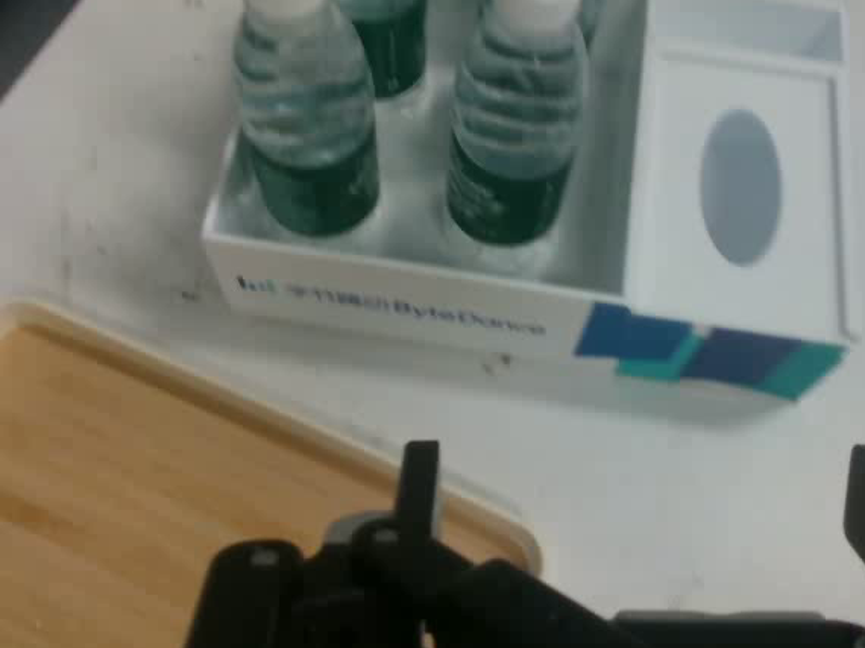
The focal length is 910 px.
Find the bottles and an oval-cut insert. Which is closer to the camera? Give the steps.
Bottles: at (311, 138), depth ≈ 38.6 cm
Oval-cut insert: at (744, 184), depth ≈ 44.0 cm
Depths: 38.6 < 44.0
Answer: bottles
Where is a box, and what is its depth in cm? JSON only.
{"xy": [457, 320], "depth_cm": 44.5}
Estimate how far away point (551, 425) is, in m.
0.459
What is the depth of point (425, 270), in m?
0.407
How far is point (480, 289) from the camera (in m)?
0.412
